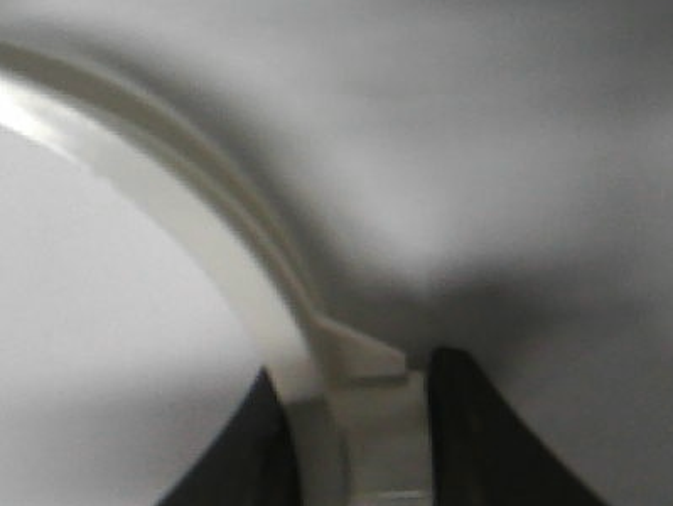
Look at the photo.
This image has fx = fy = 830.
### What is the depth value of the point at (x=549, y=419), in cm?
I'd estimate 12.4 cm.

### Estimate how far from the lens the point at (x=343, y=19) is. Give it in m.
Somewhere near 0.112 m.

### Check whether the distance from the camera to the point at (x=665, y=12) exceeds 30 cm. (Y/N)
N

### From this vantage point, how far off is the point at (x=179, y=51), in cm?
Approximately 11.7 cm.

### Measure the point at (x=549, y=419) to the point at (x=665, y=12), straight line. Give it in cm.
Approximately 6.0 cm.

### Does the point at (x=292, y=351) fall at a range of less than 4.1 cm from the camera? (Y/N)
N

